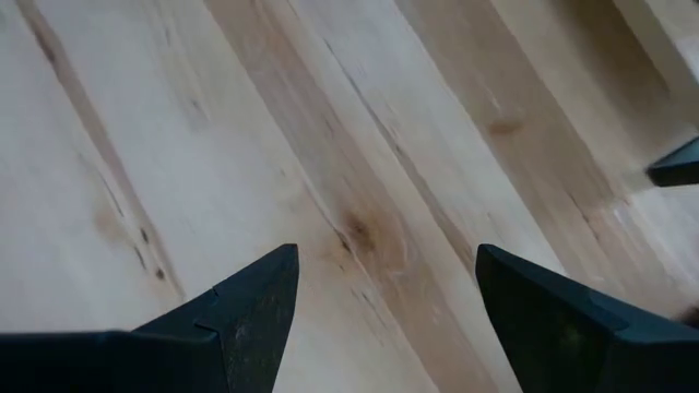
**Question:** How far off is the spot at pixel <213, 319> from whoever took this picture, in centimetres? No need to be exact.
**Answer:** approximately 6 centimetres

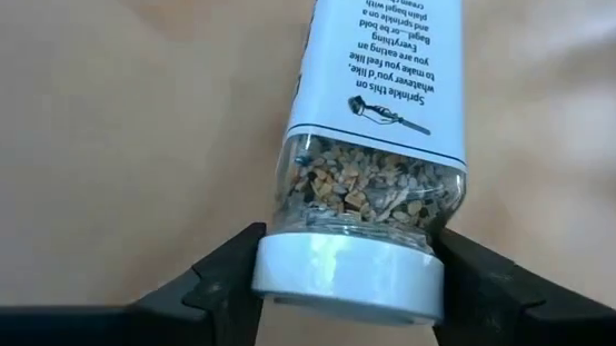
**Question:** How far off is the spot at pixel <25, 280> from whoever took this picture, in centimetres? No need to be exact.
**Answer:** approximately 9 centimetres

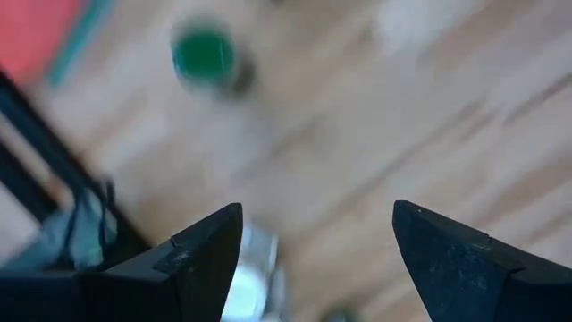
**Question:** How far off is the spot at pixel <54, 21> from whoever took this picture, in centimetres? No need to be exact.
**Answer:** approximately 28 centimetres

